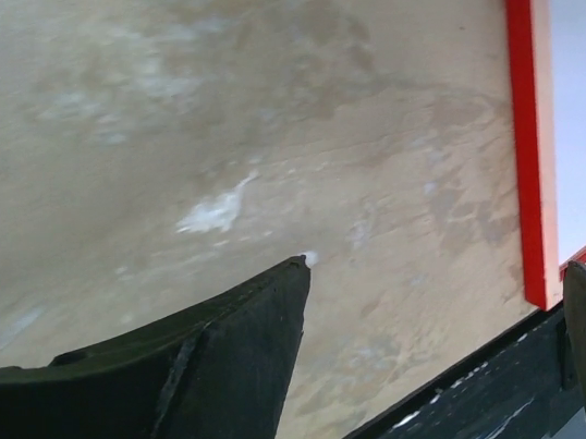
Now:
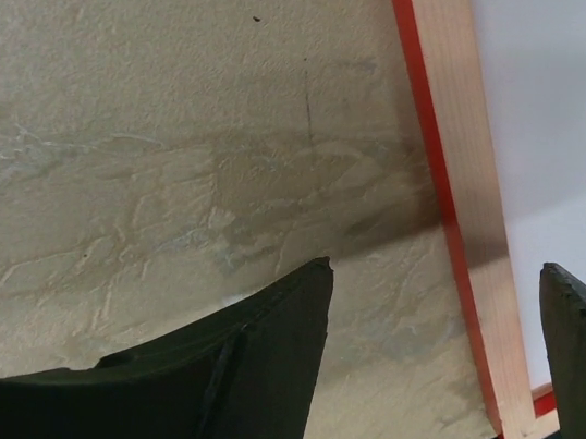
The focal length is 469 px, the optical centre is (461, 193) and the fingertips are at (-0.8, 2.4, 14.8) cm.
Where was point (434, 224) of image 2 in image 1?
[511, 152]
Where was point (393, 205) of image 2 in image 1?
[498, 137]
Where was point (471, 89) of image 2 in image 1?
[546, 71]
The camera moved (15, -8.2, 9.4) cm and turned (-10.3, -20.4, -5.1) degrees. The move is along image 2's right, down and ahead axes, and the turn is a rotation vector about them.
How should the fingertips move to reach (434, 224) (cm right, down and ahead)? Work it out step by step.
Same point in image 1: (511, 152)
Lens distortion: small
With the camera's turn undone = (511, 152) rotated by (10.3, 20.4, 5.1) degrees = (708, 68)
Disparity in x = 708 - 434 = 274 px
Pixels from centre = 708 - 461 = 247 px
Depth = (focal length × move right - pixels from centre × move ahead) / disparity = (469 × 15 - 247 × 9.4) / 274 = (7035 - 2321.8) / 274 = 4713.2 / 274 = 17.2 cm
Right of the camera = (x - centre x) × depth / focal length = (434 - 461) × 17.2 / 469 = -1.0 cm
Down from the camera = (y - centre y) × depth / focal length = (224 - 193) × 17.2 / 469 = 1.1 cm
From the fingertips = (right, down, depth) - fingertips = (-1.0, 1.1, 17.2) - (-0.8, 2.4, 14.8) = (-0.2, -1.3, 2.4) cm
Between the fingers? no
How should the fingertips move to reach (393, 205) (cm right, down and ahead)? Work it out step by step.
Same point in image 1: (498, 137)
Lens distortion: small
With the camera's turn undone = (498, 137) rotated by (10.3, 20.4, 5.1) degrees = (695, 49)
Disparity in x = 695 - 393 = 302 px
Pixels from centre = 695 - 461 = 234 px
Depth = (focal length × move right - pixels from centre × move ahead) / disparity = (469 × 15 - 234 × 9.4) / 302 = (7035 - 2199.6) / 302 = 4835.4 / 302 = 16.0 cm
Right of the camera = (x - centre x) × depth / focal length = (393 - 461) × 16.0 / 469 = -2.3 cm
Down from the camera = (y - centre y) × depth / focal length = (205 - 193) × 16.0 / 469 = 0.4 cm
From the fingertips = (right, down, depth) - fingertips = (-2.3, 0.4, 16.0) - (-0.8, 2.4, 14.8) = (-1.5, -2.0, 1.2) cm
Between the fingers? no
